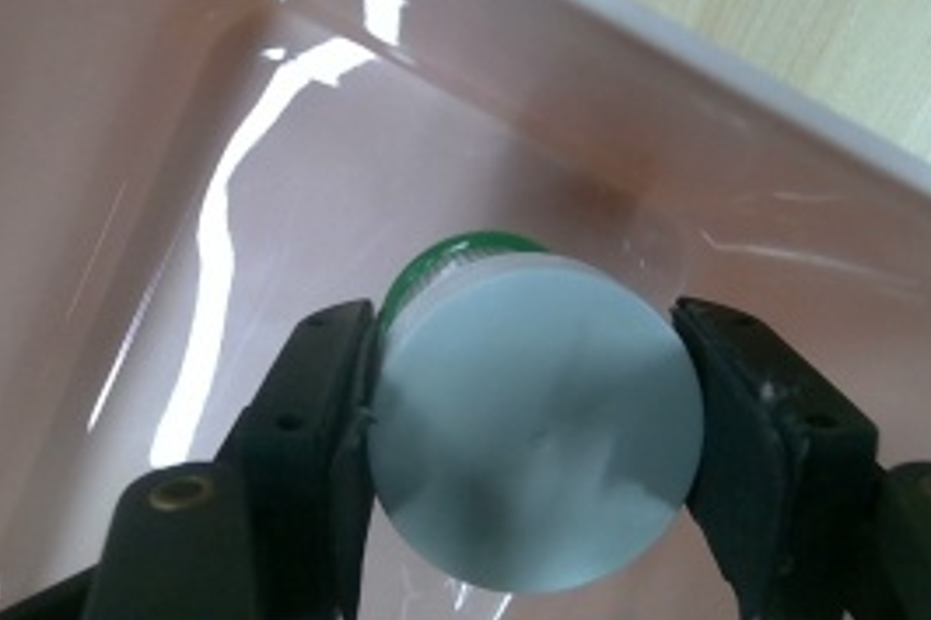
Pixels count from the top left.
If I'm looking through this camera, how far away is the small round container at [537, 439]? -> Roughly 8.8 cm from the viewpoint.
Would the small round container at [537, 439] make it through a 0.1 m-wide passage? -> Yes
